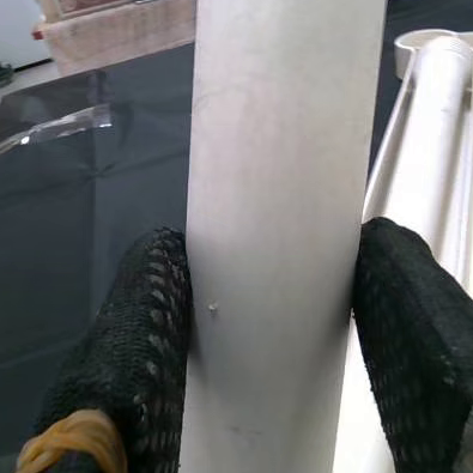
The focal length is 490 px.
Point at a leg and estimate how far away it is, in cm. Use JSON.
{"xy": [284, 123], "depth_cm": 7.5}
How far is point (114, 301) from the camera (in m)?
0.072
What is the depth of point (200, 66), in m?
0.083
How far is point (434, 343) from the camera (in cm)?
6.2
